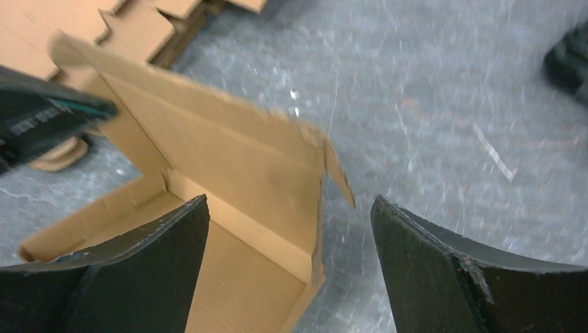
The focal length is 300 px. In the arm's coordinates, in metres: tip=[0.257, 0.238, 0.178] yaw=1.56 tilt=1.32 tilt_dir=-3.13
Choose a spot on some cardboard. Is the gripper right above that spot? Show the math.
Cardboard: pixel (209, 146)
Spot straight below the gripper: (300, 240)
Gap right in the picture: about -0.060 m
Gap up in the picture: about 0.054 m
Picture right, in the arm's axes = (cos(yaw), sin(yaw)) = (cos(1.56), sin(1.56)) = (0.011, 1.000)
Picture up, in the arm's axes = (-sin(yaw), cos(yaw)) = (-1.000, 0.011)
Move = gap right * picture right + gap up * picture up = -0.060 * (0.011, 1.000) + 0.054 * (-1.000, 0.011) = (-0.055, -0.059) m
New position = tip + move = (0.257, 0.238) + (-0.055, -0.059) = (0.202, 0.179) m
Distance to move = sqrt((-0.055)^2 + (-0.059)^2) = 0.081 m
Lined up (within 0.02 m)? 0.081 >= 0.02, so no
